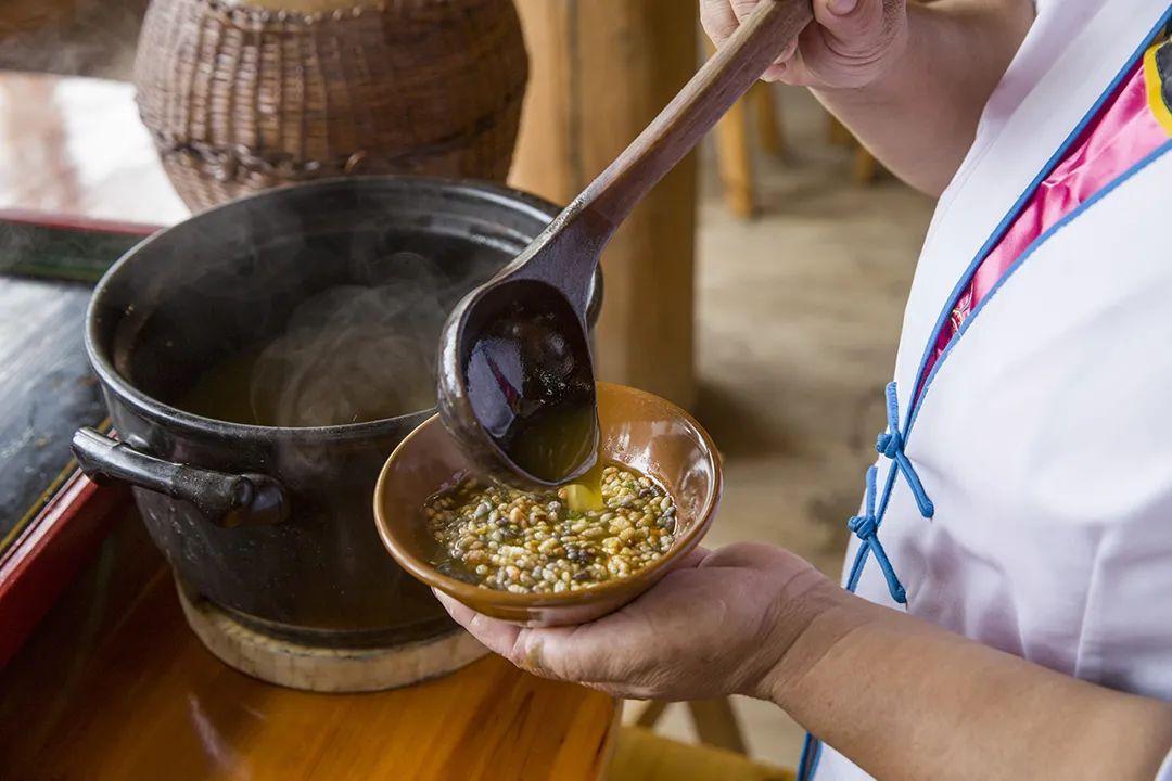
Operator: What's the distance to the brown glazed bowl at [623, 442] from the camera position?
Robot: 752 mm.
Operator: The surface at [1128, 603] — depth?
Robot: 647 mm.
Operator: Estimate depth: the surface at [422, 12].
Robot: 965 mm.
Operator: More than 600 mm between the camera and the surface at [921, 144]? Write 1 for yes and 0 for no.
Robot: 1
